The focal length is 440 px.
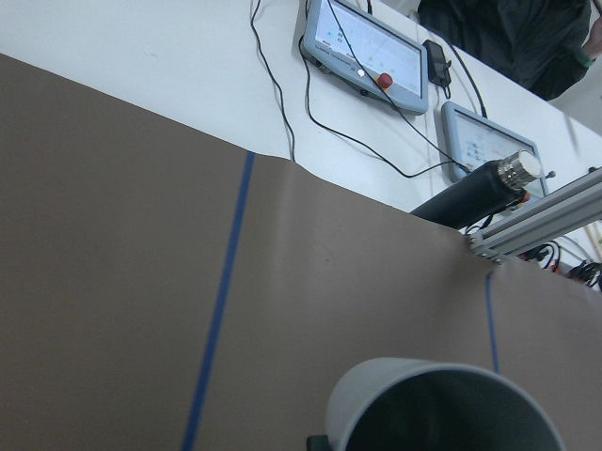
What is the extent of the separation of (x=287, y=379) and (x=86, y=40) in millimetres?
543

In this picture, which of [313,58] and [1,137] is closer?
[1,137]

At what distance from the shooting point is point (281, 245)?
506 millimetres

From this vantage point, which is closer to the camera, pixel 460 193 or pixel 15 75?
pixel 15 75

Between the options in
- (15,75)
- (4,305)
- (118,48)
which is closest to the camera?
(4,305)

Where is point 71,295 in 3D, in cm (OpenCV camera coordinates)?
(-19.9, 5.8, 37.8)

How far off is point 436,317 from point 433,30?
109.0cm

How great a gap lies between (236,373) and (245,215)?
0.17 meters

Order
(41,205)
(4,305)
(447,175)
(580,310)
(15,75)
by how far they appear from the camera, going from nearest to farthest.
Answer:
(4,305)
(41,205)
(15,75)
(580,310)
(447,175)

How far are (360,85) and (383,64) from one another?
107 mm

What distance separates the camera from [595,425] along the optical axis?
0.65 metres

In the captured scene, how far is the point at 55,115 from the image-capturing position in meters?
0.44

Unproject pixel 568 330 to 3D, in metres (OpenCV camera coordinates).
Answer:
(0.434, 0.167, 0.709)

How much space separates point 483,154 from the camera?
95.5 centimetres

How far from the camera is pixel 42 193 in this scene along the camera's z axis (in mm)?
402

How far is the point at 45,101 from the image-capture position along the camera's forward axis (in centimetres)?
44.2

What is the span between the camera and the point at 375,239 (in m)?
0.58

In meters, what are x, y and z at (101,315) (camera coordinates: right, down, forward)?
(-0.175, 0.076, 0.383)

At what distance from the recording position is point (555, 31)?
53.31 inches

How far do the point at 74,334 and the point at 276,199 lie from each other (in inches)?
10.17

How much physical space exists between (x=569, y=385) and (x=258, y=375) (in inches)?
19.92

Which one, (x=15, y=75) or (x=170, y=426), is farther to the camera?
(x=15, y=75)

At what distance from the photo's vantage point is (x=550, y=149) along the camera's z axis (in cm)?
118.7
